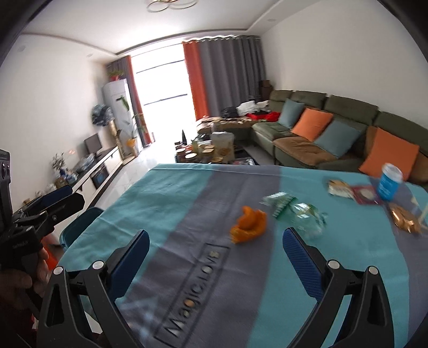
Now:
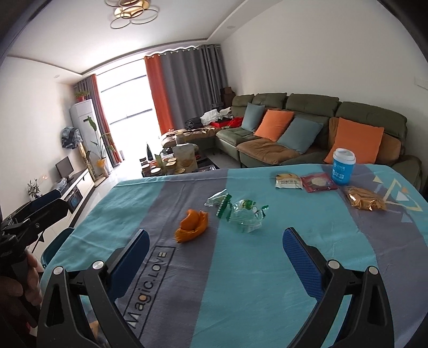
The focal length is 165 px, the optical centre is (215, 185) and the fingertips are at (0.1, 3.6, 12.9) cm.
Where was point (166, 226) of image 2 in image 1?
[218, 222]
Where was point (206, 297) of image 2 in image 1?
[263, 307]
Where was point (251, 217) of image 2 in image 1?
[313, 223]
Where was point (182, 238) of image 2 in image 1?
[238, 238]
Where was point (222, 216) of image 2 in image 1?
[280, 218]
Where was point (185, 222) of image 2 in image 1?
[242, 221]
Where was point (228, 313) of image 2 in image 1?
[284, 326]
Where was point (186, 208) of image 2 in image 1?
[239, 204]
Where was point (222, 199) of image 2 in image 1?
[283, 199]
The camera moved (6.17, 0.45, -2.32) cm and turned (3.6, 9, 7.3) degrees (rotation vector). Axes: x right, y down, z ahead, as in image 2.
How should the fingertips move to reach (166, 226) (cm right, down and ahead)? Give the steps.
Match in image 1: (218, 222)
Lens distortion: too large to triangulate
Depth: about 29.3 cm
Right of the camera: about -9.2 cm
Down from the camera: about 7.7 cm
From the fingertips = (right, down, depth) - fingertips = (-9.2, 7.7, 29.3) - (0.1, 3.6, 12.9) = (-9.3, 4.1, 16.4) cm
Between the fingers? no
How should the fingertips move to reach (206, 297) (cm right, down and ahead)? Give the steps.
Match in image 1: (263, 307)
Lens distortion: too large to triangulate
Depth: about 16.8 cm
Right of the camera: about -1.1 cm
Down from the camera: about 13.8 cm
From the fingertips = (right, down, depth) - fingertips = (-1.1, 13.8, 16.8) - (0.1, 3.6, 12.9) = (-1.2, 10.2, 3.9) cm
Between the fingers? no
